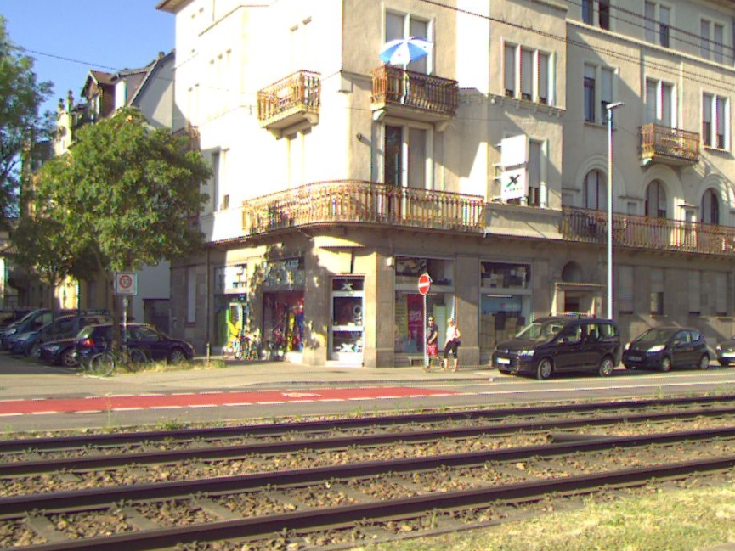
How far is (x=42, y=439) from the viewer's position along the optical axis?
9.27m

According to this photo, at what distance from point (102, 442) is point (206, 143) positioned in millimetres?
24795

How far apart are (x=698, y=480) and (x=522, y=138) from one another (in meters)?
21.1

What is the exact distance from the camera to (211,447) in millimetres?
8845

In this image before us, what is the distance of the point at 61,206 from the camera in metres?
26.6

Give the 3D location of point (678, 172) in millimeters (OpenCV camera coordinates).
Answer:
(13384, -4240, 36751)

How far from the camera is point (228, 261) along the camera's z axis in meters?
33.1

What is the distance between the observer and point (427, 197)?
91.2 feet

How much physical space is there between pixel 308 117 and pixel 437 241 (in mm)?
5952

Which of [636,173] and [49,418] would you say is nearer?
[49,418]

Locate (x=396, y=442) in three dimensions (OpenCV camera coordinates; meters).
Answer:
(0.34, 1.93, 10.03)

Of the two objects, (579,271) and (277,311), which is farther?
(579,271)

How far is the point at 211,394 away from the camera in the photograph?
1664 centimetres

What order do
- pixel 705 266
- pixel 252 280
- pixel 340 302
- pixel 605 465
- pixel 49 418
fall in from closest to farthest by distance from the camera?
pixel 605 465
pixel 49 418
pixel 340 302
pixel 252 280
pixel 705 266

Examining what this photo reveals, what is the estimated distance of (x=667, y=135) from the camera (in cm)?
3652

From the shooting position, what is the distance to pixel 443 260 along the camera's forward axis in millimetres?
29554

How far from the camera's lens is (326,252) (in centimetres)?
2755

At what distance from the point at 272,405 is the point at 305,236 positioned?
13774mm

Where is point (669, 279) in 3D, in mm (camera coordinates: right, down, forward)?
(12859, 193, 36259)

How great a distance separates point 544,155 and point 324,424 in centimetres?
2170

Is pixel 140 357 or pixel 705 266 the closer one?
pixel 140 357

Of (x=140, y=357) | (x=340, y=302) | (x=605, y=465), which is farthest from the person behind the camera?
(x=340, y=302)

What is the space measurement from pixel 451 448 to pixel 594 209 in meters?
26.1
